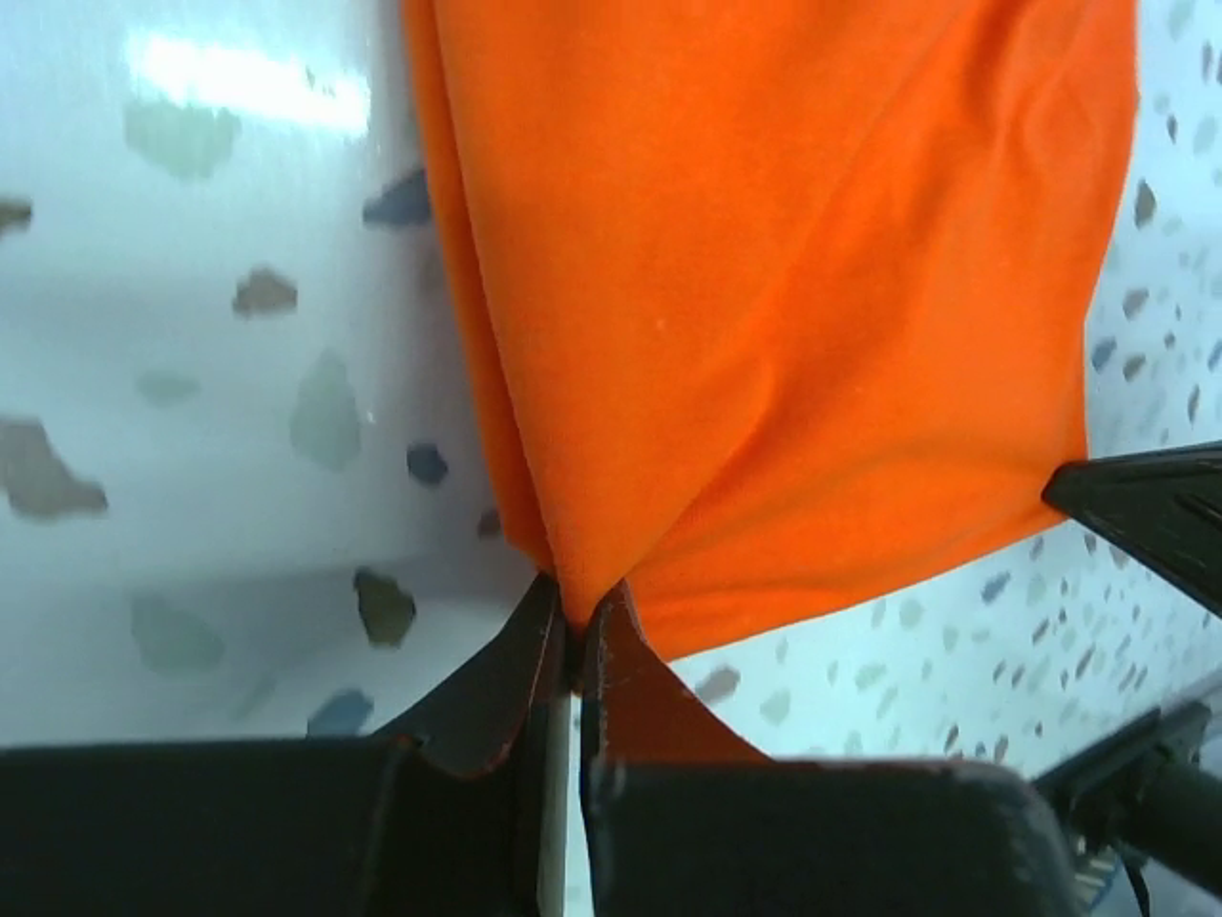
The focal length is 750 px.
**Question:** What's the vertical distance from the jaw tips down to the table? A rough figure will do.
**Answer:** 23 mm

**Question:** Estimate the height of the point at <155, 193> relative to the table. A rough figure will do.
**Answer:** 0 mm

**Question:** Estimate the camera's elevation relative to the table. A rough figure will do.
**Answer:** 136 mm

